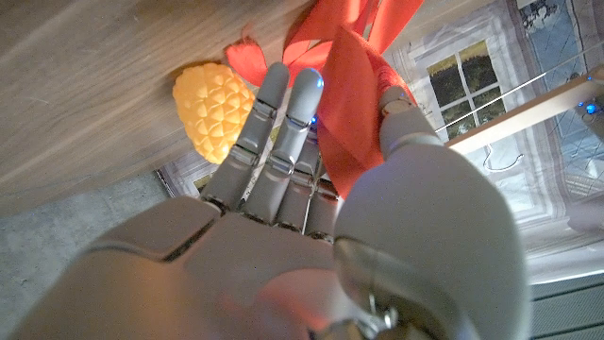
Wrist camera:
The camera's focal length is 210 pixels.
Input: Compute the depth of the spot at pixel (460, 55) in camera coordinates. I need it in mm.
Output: 622 millimetres
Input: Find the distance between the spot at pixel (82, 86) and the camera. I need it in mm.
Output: 171 millimetres
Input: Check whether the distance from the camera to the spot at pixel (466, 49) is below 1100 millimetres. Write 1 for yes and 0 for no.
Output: 1
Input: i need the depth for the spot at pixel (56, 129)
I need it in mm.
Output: 215 millimetres
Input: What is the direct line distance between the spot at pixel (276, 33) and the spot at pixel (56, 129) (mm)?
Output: 246 millimetres
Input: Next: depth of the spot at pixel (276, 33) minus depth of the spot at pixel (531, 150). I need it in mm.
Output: -408 millimetres
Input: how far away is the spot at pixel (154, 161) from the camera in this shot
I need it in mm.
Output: 628 millimetres
